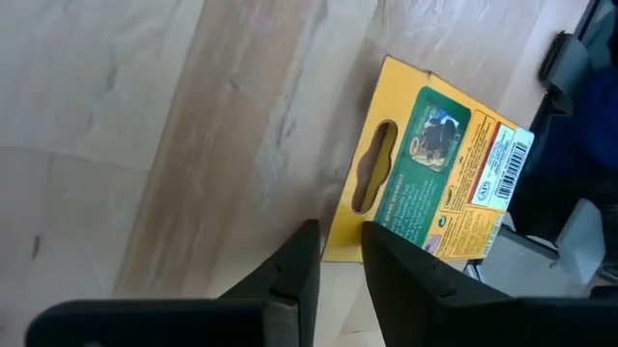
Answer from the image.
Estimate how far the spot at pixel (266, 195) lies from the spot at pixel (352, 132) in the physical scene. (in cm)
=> approximately 3 cm
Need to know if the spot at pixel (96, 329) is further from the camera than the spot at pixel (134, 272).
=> no
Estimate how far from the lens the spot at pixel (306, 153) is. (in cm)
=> approximately 9 cm
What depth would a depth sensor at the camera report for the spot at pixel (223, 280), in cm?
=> approximately 9 cm
